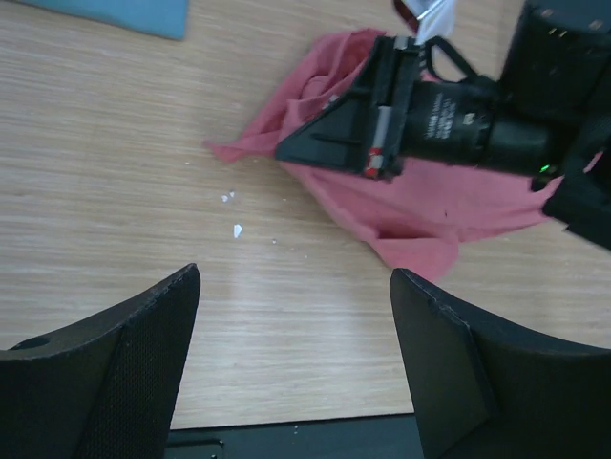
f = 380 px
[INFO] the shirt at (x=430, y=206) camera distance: 47.5 centimetres.
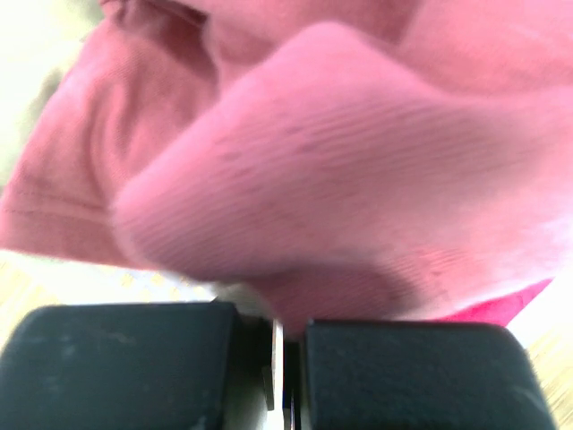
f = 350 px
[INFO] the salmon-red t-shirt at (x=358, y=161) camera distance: 7.1 centimetres.
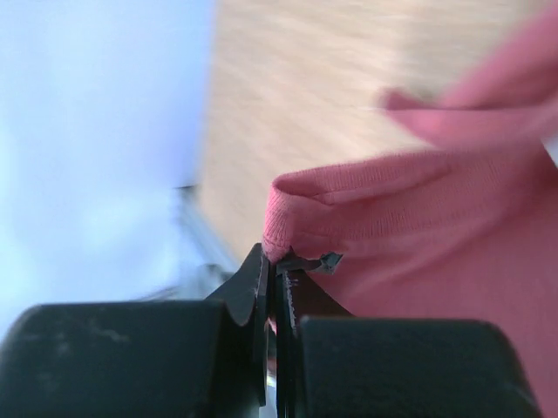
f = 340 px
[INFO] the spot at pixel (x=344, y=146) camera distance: 29.4 centimetres.
